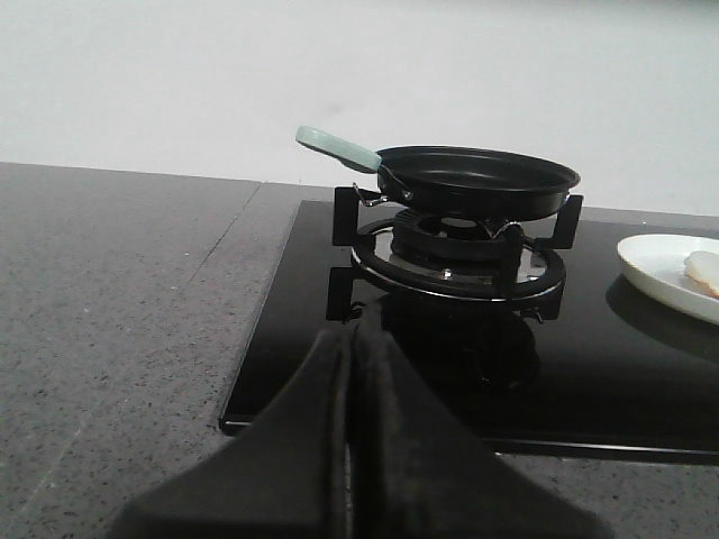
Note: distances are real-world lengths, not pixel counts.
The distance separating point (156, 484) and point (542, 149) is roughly 627 millimetres.
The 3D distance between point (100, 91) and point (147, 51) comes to 79 millimetres.
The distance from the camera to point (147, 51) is 669 millimetres.
